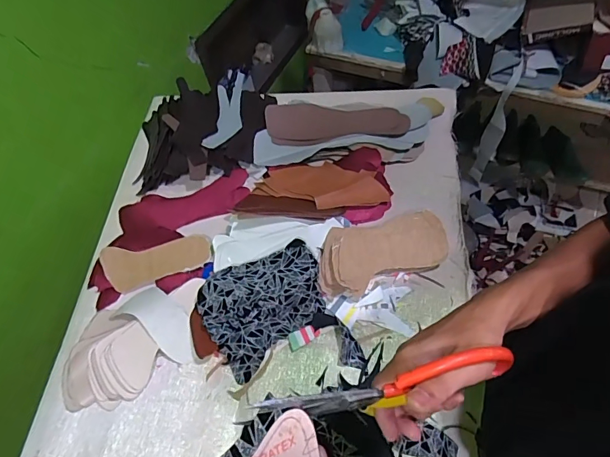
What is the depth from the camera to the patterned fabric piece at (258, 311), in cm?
60.1
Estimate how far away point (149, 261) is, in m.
0.658
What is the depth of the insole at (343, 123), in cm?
77.0
